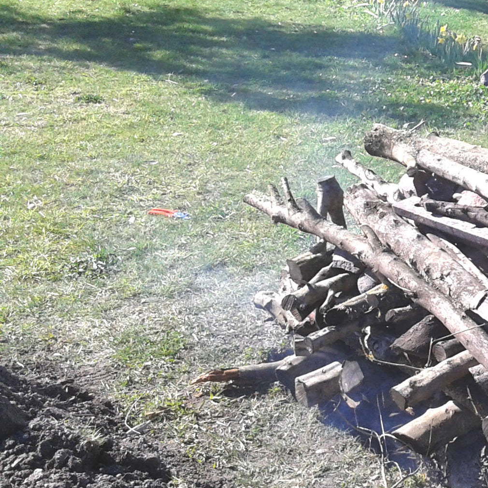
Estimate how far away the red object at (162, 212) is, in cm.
602.7
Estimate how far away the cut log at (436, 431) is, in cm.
328.5
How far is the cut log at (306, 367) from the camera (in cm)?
385.0
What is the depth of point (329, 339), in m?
3.746
